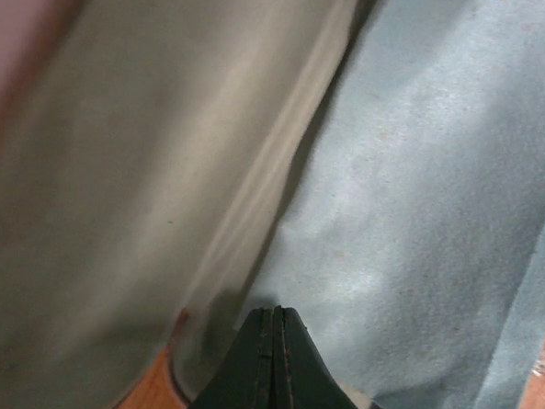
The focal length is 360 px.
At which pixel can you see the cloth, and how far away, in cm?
[435,209], 9.4 cm

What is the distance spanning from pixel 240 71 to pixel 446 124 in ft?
0.19

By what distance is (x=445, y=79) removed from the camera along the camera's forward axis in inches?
3.76

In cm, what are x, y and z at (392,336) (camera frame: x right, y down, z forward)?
(3.0, 3.4, 9.2)

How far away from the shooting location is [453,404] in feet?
0.27

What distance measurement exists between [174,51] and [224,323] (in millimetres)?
76

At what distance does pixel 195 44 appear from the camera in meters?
0.10

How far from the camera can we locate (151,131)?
99 millimetres

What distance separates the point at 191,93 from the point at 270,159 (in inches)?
1.14

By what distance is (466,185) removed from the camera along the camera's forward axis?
93 mm

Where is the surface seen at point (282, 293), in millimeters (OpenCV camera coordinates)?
(3, 24, 96)

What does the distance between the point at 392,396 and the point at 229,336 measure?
0.04m

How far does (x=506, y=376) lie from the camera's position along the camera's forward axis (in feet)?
0.27

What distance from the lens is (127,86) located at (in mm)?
101

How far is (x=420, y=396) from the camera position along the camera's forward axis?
0.09 m
